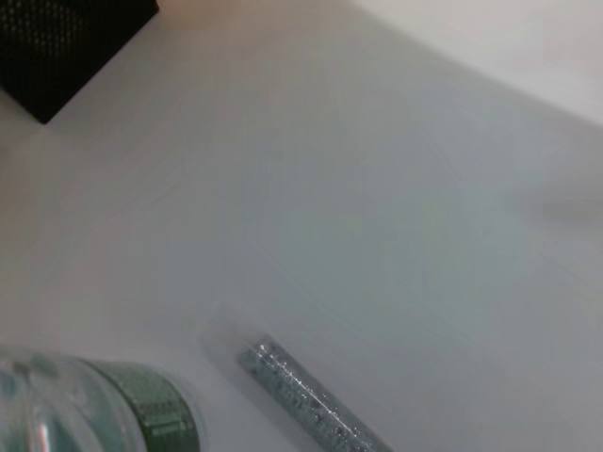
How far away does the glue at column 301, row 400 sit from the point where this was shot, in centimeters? Roughly 20.2 cm.
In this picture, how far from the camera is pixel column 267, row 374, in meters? I'd estimate 0.205 m.
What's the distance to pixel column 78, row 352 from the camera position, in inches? Looks like 8.3 in.
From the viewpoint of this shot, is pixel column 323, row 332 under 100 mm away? No.
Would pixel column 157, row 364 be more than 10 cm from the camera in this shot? Yes.
